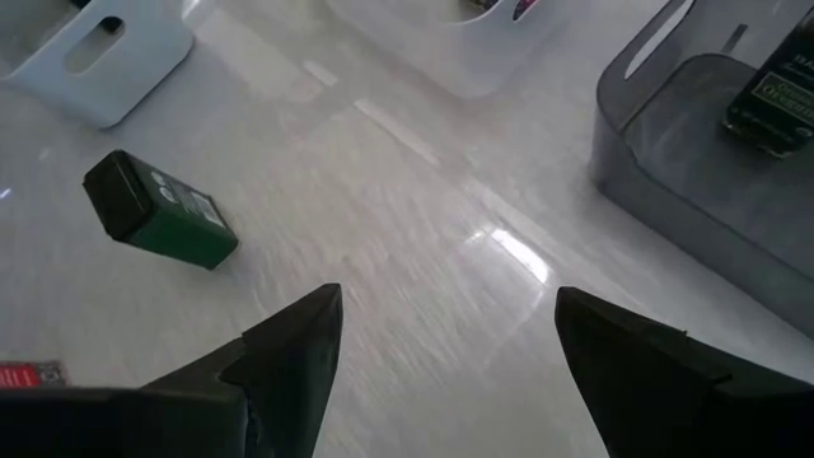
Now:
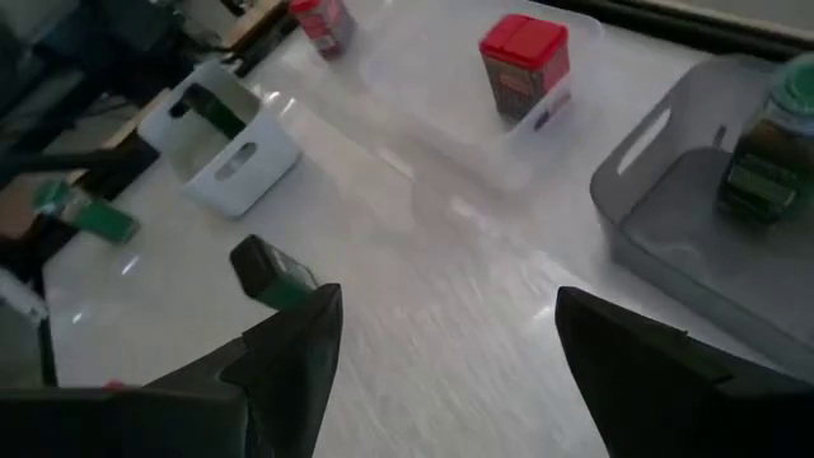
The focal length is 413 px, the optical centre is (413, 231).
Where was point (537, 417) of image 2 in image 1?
[501, 379]
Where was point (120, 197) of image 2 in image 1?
out of view
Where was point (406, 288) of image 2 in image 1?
[339, 221]
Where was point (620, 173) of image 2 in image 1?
[625, 76]
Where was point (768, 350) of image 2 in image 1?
[774, 300]
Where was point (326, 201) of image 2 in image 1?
[231, 107]
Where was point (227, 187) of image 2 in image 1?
[86, 82]
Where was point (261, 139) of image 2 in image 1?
[129, 13]
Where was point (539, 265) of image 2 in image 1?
[506, 194]
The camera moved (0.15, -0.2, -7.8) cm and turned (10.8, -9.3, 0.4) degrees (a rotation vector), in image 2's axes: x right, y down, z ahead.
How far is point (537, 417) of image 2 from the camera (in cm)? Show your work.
In image 1: (501, 379)
Lens distortion: small
With the camera's turn undone = (501, 379) rotated by (-10.8, 9.3, -0.4) degrees = (588, 485)
Shift in y = 485 - 417 = 68 px
Pixels from centre = 485 - 231 = 254 px
Depth = (focal length · move down - pixels from centre · move ahead) / shift = (413 · (-0.2) - 254 · (-7.8)) / 68 = (-82.6 - (-1981.2)) / 68 = 1898.6 / 68 = 27.9 cm
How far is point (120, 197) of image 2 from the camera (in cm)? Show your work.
In image 1: out of view, so can't triangulate
Depth ≈ 64.7 cm
